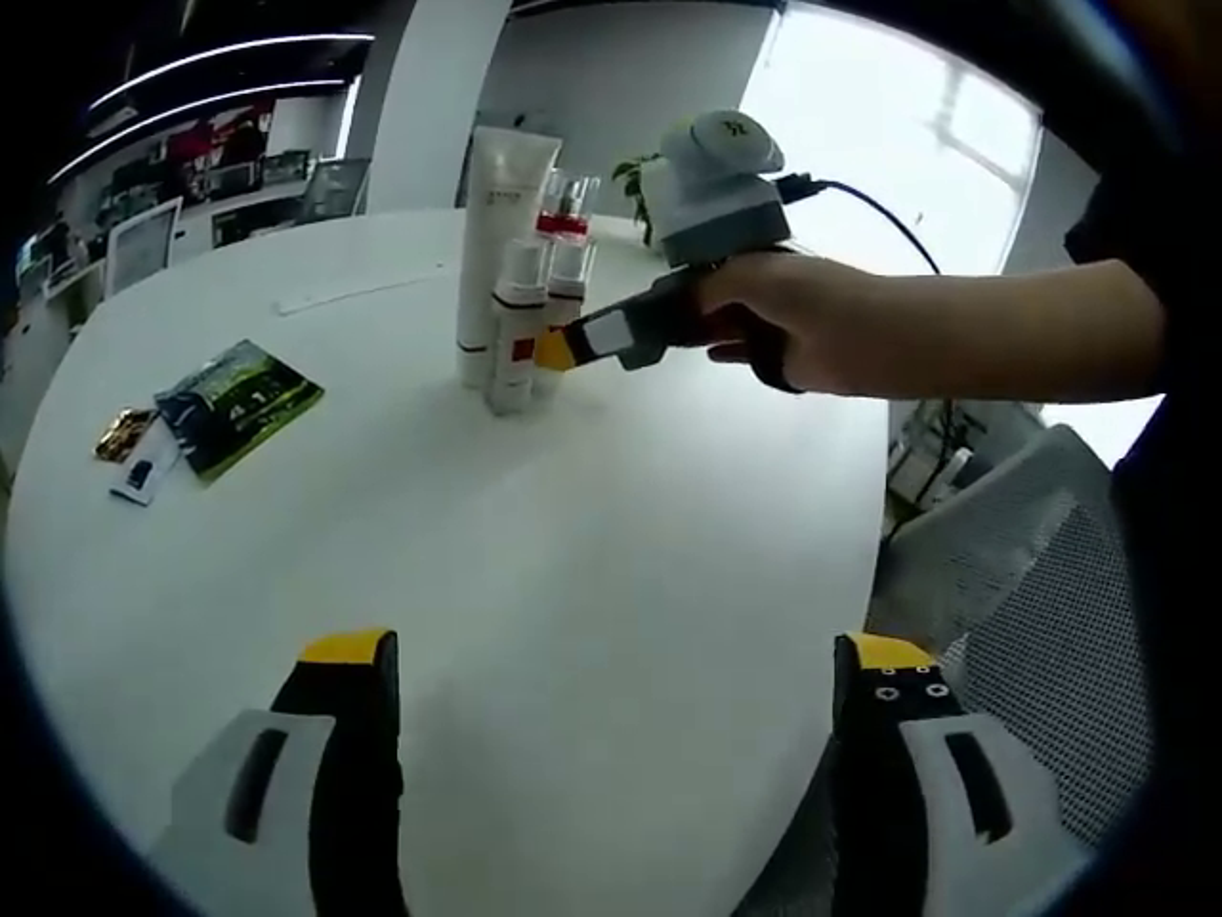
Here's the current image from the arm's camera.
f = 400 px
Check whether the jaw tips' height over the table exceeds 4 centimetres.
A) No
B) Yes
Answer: B) Yes
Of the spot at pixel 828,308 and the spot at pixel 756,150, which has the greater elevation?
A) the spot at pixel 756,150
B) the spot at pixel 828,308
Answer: A) the spot at pixel 756,150
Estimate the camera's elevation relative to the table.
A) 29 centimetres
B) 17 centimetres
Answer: B) 17 centimetres
